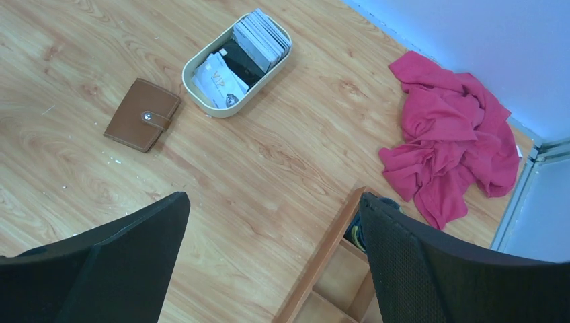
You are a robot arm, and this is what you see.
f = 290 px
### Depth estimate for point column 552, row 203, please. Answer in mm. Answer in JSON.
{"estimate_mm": 525}

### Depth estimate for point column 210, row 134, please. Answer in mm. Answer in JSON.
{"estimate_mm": 466}

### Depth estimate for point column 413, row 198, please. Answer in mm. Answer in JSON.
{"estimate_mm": 496}

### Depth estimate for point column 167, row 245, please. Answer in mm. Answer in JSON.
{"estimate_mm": 123}

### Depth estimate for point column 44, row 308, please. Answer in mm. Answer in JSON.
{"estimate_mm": 62}

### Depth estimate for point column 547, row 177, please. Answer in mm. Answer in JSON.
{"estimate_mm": 566}

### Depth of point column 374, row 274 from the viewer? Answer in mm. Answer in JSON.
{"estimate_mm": 122}

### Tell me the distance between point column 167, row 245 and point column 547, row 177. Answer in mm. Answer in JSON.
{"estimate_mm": 724}

